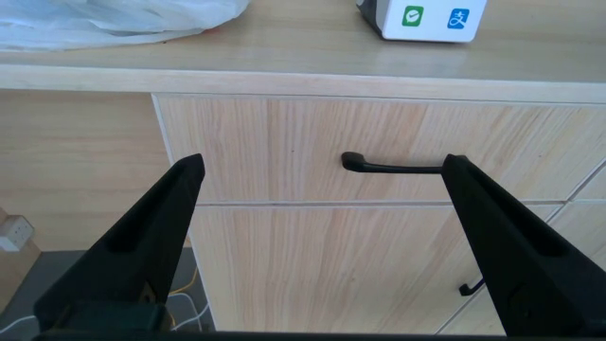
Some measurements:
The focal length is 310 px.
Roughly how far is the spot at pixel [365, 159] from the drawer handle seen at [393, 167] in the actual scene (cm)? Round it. Approx. 3 centimetres
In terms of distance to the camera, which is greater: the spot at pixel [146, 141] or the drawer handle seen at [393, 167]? The spot at pixel [146, 141]
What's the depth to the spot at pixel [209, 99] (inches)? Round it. Approx. 10 inches
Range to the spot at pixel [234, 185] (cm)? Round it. Approx. 31 centimetres
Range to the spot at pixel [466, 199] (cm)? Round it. Approx. 12 centimetres
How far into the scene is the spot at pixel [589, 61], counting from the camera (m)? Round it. Approx. 0.30 metres
